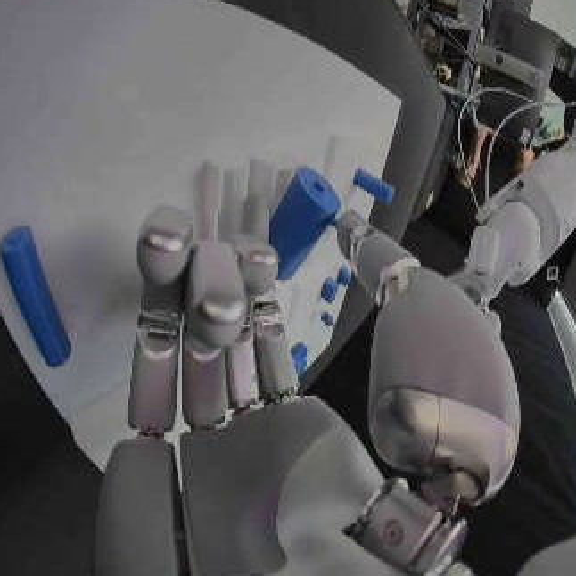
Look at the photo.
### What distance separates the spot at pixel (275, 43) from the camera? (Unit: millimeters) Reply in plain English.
The spot at pixel (275, 43) lies at roughly 105 mm from the camera.

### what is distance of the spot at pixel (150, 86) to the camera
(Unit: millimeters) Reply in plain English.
The camera sees the spot at pixel (150, 86) at a depth of 76 mm.

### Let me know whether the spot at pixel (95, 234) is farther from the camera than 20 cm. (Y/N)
N.

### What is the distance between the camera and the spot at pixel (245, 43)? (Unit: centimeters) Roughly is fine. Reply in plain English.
From the lens, the spot at pixel (245, 43) is about 9 cm away.

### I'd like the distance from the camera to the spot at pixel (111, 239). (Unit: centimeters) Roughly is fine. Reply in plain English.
The camera sees the spot at pixel (111, 239) at a depth of 9 cm.

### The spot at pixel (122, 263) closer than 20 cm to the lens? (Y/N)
Y.

